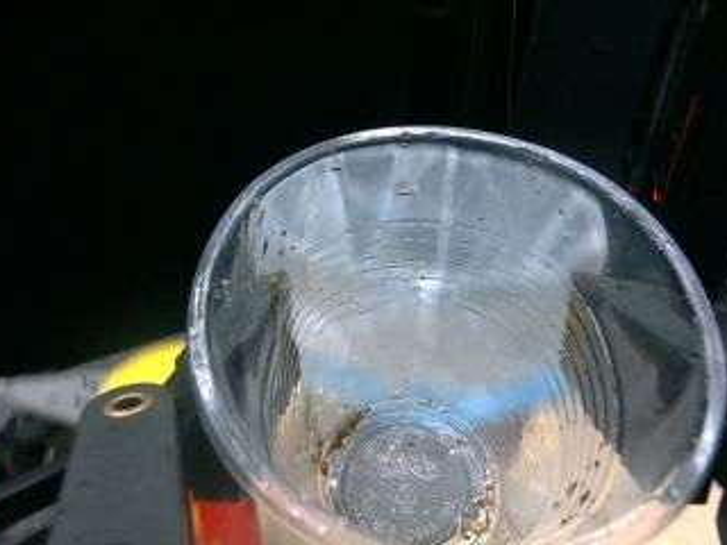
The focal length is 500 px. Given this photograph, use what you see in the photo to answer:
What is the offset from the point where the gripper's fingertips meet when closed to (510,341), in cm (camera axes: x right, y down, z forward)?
(2.8, 1.3, 2.8)

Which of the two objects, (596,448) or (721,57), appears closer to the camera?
(596,448)

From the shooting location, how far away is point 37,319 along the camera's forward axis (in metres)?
0.97

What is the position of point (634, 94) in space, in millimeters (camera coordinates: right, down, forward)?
(794, -521, 1399)

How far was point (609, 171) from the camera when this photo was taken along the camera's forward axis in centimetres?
151.4

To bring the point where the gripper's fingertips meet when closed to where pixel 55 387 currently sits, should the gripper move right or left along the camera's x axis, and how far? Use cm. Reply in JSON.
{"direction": "left", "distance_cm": 22.3}

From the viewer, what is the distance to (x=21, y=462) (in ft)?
1.12

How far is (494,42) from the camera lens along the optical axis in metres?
1.40

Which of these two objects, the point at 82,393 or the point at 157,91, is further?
the point at 157,91

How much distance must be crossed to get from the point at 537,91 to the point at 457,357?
1.49 metres

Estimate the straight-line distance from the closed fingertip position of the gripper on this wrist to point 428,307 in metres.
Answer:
0.04

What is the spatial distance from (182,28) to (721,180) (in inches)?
63.45

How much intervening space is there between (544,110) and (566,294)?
1.52 meters

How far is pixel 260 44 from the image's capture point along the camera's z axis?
101.2 centimetres

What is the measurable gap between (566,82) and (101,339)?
4.574 feet

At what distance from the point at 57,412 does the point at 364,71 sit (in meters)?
1.07

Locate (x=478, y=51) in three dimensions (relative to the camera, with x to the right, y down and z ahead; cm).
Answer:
(32.5, -62.5, 137.5)

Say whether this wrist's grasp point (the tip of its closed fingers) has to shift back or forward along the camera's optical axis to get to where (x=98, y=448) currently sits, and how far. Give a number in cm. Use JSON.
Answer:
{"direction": "back", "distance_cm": 5.1}

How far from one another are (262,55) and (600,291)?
105.7 centimetres

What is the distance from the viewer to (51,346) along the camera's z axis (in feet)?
3.31

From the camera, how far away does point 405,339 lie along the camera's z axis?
157 mm

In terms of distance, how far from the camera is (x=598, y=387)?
0.333 ft

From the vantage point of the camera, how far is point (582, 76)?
55.19 inches

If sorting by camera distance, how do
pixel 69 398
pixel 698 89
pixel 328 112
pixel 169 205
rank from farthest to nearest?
pixel 698 89
pixel 328 112
pixel 169 205
pixel 69 398

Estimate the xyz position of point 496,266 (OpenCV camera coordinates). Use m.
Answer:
(0.037, -0.002, 0.135)

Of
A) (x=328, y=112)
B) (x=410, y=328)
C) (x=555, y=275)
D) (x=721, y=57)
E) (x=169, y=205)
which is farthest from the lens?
(x=721, y=57)

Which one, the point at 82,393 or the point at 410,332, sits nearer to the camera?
the point at 410,332
